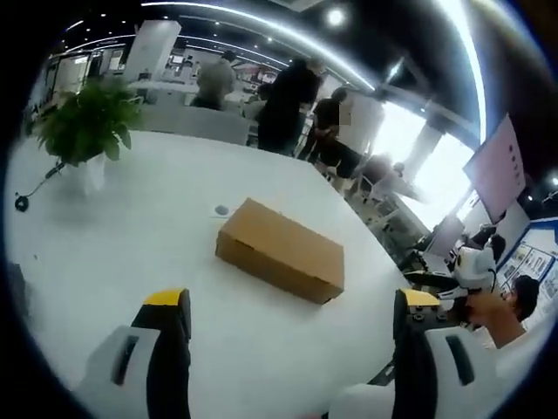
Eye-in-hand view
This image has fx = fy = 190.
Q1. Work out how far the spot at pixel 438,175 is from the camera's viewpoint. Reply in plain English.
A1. The camera is separated from the spot at pixel 438,175 by 319.9 centimetres.

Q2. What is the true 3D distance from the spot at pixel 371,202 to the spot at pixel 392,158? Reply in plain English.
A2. A straight line from the spot at pixel 371,202 to the spot at pixel 392,158 would be 100.8 centimetres long.

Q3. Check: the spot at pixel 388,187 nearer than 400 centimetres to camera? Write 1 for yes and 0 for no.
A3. 1

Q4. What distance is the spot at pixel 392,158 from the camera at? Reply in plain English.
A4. The estimated depth of the spot at pixel 392,158 from the camera is 291.4 centimetres.

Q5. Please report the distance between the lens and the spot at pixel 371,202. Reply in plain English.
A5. The camera is separated from the spot at pixel 371,202 by 281.7 centimetres.

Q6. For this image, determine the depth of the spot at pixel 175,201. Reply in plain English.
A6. The camera is separated from the spot at pixel 175,201 by 47.1 centimetres.

